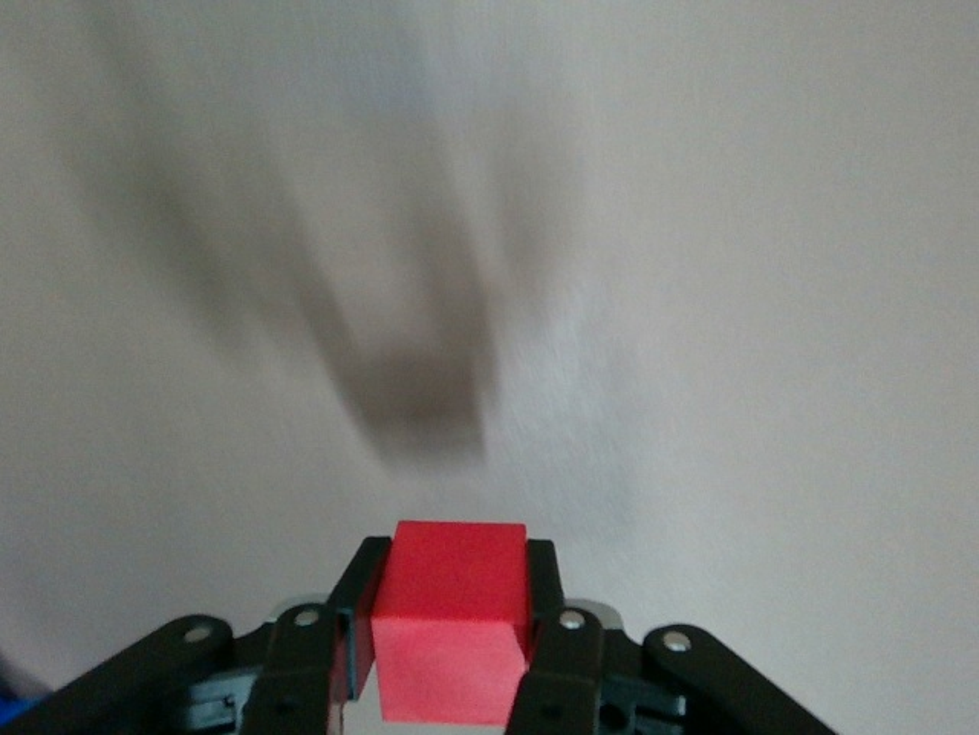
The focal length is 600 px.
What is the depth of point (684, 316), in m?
0.168
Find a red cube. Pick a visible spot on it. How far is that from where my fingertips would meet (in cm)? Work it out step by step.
Where the fingertips would meet: pixel (456, 598), depth ≈ 16.4 cm
Red cube: pixel (450, 619), depth ≈ 12.7 cm
Ahead = object depth − fingertip depth = 12.7 − 16.4 = -3.7 cm
Right of the fingertips ≈ 0.1 cm
Down from the fingertips ≈ -1.0 cm
Total distance = √(ahead² + right² + down²) = √((-3.7)² + 0.1² + (-1.0)²) = 3.8 cm
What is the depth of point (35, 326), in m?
0.167
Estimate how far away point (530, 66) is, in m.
0.142
